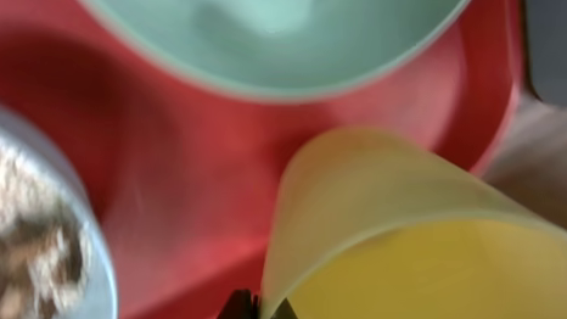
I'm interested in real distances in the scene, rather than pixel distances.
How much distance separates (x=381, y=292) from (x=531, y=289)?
5.0 cm

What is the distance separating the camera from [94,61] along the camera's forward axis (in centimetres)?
12.7

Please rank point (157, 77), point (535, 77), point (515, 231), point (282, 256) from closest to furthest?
point (282, 256), point (515, 231), point (157, 77), point (535, 77)

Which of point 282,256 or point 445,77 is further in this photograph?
point 445,77

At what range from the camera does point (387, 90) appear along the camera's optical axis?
166 mm

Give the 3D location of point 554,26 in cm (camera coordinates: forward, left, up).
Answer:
(17.1, -11.3, 5.5)

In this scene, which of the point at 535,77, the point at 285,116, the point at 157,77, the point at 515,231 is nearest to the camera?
the point at 515,231

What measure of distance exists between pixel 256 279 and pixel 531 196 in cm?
15.8

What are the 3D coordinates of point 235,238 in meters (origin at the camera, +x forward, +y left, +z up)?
(0.168, 0.021, -0.034)

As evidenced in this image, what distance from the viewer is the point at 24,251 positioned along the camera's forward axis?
0.415ft

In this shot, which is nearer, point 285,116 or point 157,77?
point 157,77

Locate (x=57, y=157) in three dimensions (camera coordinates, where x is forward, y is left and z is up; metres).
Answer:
(0.127, 0.075, 0.001)

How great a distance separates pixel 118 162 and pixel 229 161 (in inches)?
1.62

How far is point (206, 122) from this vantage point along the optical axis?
14.6 cm

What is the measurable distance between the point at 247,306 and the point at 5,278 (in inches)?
3.95

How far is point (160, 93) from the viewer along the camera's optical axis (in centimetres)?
13.7

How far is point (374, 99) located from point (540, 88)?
0.289ft

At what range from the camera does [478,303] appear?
12.5cm

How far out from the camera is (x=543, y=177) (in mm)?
218

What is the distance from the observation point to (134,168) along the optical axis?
0.470 ft

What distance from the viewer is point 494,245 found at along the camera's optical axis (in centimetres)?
12.4

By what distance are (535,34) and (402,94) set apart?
6.8 cm
